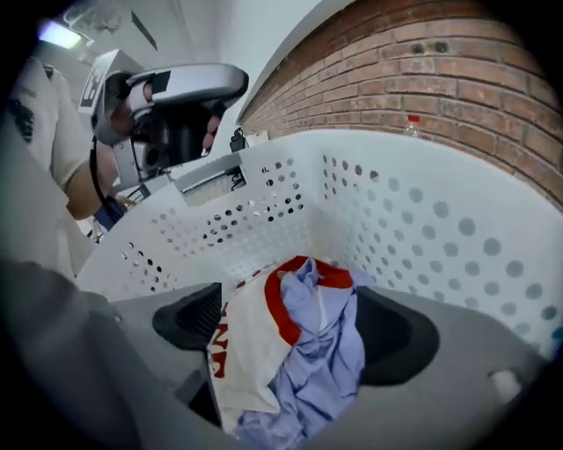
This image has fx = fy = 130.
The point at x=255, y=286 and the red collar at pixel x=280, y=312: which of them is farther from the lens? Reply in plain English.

I think the point at x=255, y=286.

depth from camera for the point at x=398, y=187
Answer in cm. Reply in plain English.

Roughly 6.9 cm.

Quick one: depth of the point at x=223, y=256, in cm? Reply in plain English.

18.5 cm, roughly.

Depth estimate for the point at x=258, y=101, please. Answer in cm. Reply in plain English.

I'd estimate 130.9 cm.

